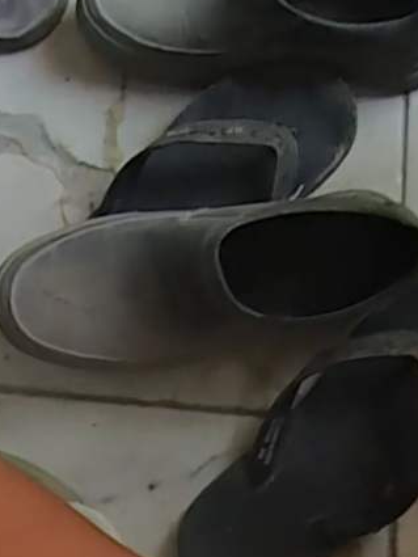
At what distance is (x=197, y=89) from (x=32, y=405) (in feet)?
0.836

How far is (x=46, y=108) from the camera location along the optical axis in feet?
1.838

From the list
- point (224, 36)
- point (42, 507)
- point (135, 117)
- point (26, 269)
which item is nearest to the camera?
point (42, 507)

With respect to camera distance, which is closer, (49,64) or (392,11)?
(392,11)

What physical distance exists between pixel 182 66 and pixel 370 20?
13.6 cm

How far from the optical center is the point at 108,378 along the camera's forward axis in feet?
1.708

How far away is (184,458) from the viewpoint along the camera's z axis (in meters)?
0.505

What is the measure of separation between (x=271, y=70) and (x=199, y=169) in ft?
0.291

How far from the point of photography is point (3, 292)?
1.472 ft

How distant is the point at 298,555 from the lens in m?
0.472

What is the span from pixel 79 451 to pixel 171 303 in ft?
0.437

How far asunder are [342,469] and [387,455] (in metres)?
0.030

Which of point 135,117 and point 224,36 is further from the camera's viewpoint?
point 135,117

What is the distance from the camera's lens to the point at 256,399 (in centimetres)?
51.0

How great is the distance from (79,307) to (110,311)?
0.020 m

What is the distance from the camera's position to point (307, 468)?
48.6cm

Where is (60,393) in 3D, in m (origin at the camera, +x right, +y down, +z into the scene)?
(-0.102, 0.079, 0.519)

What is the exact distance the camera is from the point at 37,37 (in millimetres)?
564

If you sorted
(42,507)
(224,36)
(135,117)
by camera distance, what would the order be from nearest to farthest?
(42,507), (224,36), (135,117)

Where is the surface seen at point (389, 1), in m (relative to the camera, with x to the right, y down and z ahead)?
(0.121, -0.186, 0.487)

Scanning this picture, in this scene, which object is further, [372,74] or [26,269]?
[372,74]

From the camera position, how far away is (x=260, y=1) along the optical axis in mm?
479

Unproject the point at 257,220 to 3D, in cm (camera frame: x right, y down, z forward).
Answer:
(2.8, -3.4, 43.3)
